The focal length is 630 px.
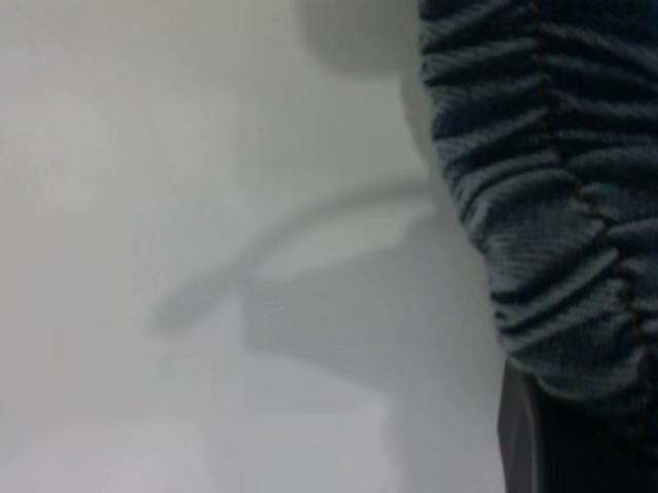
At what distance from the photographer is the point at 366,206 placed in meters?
0.14

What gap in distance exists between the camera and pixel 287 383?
151mm

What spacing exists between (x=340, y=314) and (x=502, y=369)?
4.0 cm

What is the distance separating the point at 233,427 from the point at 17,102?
0.296ft

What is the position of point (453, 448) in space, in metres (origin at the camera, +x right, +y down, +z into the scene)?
(0.028, 0.047, 0.151)

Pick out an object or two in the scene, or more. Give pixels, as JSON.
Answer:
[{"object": "gathered waistband", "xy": [555, 205]}]

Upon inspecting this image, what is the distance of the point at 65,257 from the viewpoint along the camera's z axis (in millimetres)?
148

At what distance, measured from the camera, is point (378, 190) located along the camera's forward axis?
0.14 m

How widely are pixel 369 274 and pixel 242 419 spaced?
47 mm

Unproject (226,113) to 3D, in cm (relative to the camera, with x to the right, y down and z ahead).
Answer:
(-2.4, -3.1, 14.1)

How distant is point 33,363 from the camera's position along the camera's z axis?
0.15 m

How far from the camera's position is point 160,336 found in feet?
0.49

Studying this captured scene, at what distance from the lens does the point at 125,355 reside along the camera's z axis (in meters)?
0.15

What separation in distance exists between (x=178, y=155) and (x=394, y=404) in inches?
3.02

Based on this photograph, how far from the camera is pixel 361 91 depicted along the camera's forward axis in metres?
0.14
